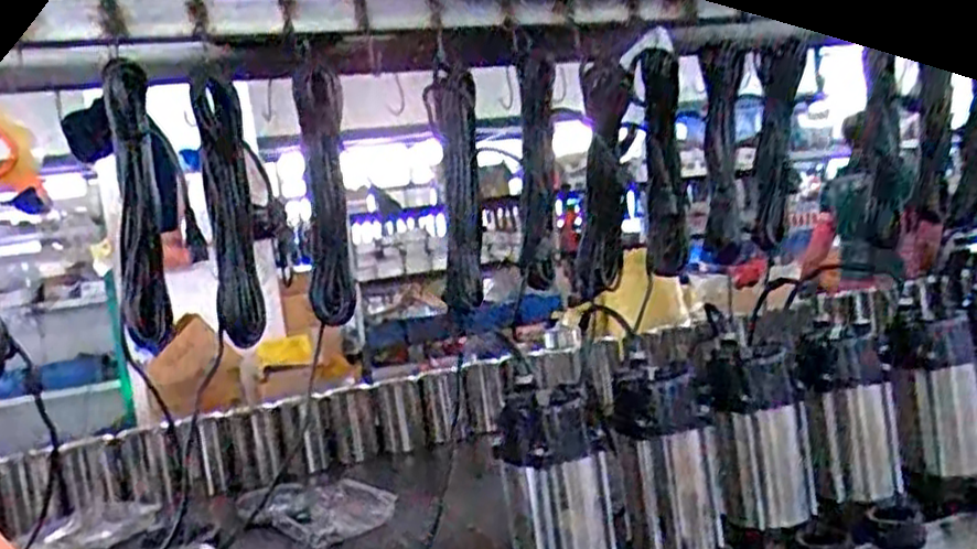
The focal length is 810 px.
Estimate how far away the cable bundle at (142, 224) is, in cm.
103.3
